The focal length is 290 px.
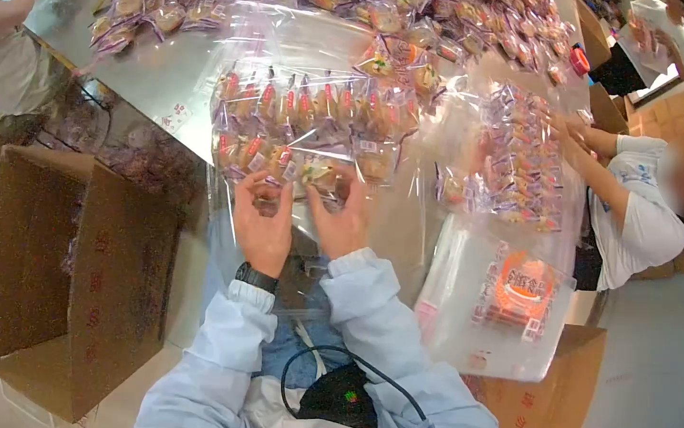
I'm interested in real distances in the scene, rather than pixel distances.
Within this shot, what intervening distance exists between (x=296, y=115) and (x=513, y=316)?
0.55 metres

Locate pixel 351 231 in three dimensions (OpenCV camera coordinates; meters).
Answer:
(0.014, 0.025, 0.412)

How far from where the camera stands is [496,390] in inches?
29.51

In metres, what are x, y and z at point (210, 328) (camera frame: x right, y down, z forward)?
(-0.156, 0.140, 0.312)

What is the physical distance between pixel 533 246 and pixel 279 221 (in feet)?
1.76

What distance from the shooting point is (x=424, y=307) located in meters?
0.46

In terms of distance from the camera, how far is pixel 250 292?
349 mm

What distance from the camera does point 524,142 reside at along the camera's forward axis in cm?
51.9

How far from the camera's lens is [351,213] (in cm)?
41.2

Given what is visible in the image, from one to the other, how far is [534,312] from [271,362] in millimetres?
541

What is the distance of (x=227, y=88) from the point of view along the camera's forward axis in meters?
0.39

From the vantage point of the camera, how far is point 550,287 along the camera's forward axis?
0.52 metres

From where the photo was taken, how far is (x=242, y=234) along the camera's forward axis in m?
0.37

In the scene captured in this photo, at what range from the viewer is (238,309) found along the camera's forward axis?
321 mm

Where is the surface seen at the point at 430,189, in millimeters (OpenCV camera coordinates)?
(162, -44, 517)

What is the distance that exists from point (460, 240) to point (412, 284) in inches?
4.46

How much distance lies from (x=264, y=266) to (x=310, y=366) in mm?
210
